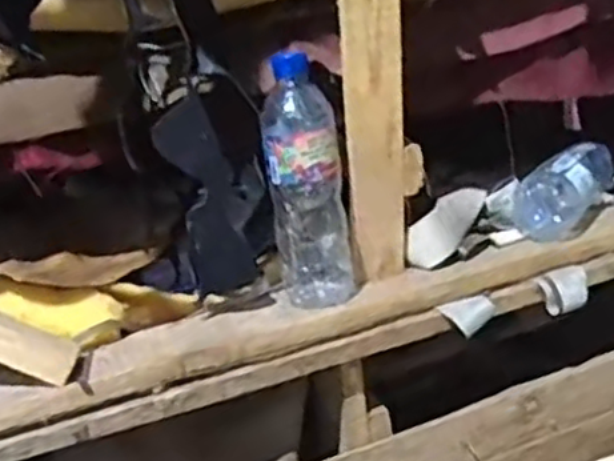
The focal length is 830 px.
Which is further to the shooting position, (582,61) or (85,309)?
(582,61)

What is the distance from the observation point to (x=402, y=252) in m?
0.798

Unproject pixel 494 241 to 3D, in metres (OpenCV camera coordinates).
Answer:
(0.190, 0.011, 0.838)

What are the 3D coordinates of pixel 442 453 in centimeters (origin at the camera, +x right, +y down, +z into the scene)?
(13.2, 21.7, 80.7)

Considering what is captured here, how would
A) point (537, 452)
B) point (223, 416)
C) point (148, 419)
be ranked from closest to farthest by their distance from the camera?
point (148, 419), point (223, 416), point (537, 452)

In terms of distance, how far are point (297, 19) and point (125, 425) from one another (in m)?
0.388

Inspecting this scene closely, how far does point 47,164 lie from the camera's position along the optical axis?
0.685m

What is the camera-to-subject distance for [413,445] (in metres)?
0.798

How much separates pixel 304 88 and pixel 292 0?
0.101 m

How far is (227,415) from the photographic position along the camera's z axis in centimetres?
74.8

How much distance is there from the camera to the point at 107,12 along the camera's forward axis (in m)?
0.672

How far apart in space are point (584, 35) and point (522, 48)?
0.074 meters

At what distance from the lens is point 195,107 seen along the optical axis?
69.0 cm

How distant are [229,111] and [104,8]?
0.144m

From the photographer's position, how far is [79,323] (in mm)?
729

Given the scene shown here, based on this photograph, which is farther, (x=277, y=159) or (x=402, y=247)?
(x=402, y=247)

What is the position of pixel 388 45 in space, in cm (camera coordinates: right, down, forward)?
(7.0, -15.9, 71.2)

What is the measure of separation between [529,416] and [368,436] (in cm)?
16.9

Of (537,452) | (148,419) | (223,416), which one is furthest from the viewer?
(537,452)

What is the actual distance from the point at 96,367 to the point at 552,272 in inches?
17.05

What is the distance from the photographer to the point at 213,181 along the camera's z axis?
27.92 inches

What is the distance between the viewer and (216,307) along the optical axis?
2.543 feet
